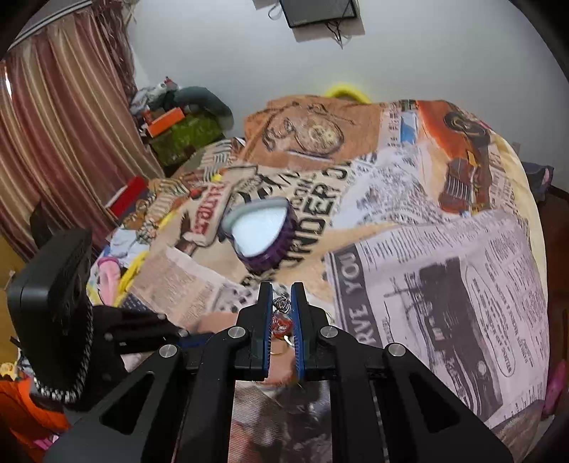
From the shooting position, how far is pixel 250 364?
0.063 metres

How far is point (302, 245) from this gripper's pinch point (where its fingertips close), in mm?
154

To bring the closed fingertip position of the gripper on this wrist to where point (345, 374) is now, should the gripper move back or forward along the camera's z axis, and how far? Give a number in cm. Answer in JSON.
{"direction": "back", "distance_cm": 7.6}

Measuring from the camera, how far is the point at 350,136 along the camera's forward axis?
524 millimetres

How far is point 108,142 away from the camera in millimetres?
1259

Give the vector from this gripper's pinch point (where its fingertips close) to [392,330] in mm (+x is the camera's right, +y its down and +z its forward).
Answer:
(92, 40, 19)

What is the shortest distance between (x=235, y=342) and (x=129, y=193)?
4.272ft

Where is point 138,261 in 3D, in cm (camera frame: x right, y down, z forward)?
(-45.4, 8.6, 61.5)

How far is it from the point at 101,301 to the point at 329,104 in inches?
39.06

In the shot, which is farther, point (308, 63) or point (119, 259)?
point (308, 63)

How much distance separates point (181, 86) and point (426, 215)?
6.713 ft

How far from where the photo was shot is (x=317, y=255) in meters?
0.234

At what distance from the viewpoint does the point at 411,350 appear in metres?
0.131

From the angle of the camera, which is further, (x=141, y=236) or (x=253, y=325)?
(x=141, y=236)

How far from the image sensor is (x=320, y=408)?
11.5 centimetres

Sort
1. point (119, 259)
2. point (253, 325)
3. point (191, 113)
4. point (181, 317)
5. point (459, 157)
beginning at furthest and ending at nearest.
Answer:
point (191, 113)
point (119, 259)
point (459, 157)
point (181, 317)
point (253, 325)

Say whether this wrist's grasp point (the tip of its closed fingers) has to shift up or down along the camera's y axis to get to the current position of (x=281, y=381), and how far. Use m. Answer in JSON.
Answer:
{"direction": "down", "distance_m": 0.072}

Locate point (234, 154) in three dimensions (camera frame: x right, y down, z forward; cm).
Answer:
(-20.4, -38.8, 99.8)

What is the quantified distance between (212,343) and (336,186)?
0.304 metres

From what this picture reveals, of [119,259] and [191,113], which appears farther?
[191,113]

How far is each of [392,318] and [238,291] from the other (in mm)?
177

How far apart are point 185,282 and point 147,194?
0.932m

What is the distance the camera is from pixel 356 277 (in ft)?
0.616

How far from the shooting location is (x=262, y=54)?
1.070 m

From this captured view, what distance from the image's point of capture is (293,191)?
1.121 feet

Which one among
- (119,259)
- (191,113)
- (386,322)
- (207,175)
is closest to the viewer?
(386,322)

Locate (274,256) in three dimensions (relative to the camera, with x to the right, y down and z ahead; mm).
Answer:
(-3, 25, 265)
